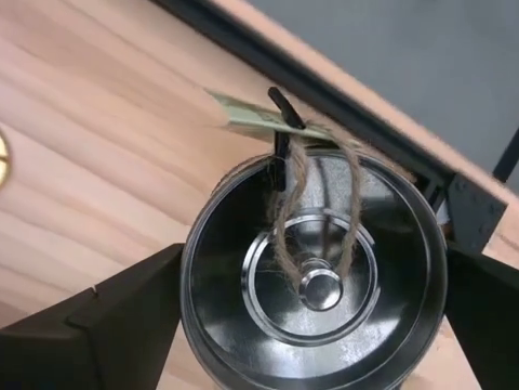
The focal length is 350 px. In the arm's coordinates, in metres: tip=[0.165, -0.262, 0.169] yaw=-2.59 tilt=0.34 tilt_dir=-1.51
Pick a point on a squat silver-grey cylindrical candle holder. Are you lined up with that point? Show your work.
Squat silver-grey cylindrical candle holder: at (314, 276)
Going straight down, the gripper lands at: (311, 256)
Gap right in the picture ≈ -0.004 m
Gap up in the picture ≈ 0.000 m
Picture right, in the arm's axes = (cos(yaw), sin(yaw)) = (cos(-2.59), sin(-2.59)) = (-0.852, -0.524)
Picture up, in the arm's axes = (-sin(yaw), cos(yaw)) = (0.524, -0.852)
Move = gap right · picture right + gap up · picture up = -0.004 · (-0.852, -0.524) + 0.000 · (0.524, -0.852) = (0.003, 0.002) m
Goal = tip + move = (0.165, -0.262) + (0.003, 0.002) = (0.168, -0.260) m
Length of the move = √(0.003² + 0.002²) = 0.004 m
Lined up (within 0.02 m)? 0.004 < 0.02, so yes
